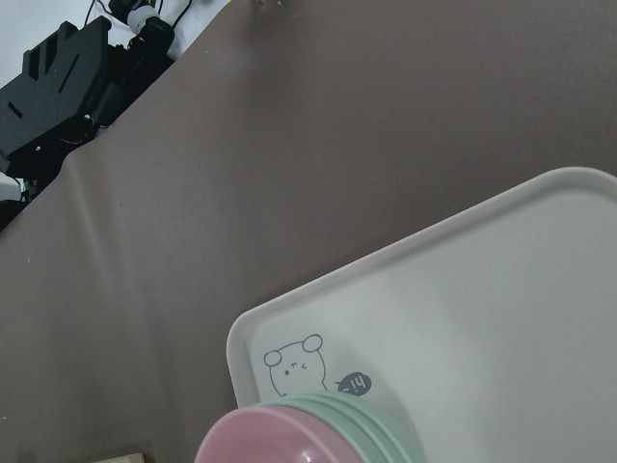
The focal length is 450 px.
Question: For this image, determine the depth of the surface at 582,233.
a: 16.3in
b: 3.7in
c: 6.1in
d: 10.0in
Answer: d

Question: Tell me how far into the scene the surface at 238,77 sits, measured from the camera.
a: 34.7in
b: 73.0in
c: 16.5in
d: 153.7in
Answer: c

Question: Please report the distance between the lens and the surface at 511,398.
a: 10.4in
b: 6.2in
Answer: a

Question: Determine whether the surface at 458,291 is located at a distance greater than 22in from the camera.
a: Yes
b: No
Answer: b

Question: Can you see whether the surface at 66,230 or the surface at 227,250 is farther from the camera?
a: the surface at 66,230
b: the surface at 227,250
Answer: a

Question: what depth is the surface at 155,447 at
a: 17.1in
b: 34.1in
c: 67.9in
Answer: a

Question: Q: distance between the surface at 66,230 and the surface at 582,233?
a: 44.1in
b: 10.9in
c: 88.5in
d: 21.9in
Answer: d

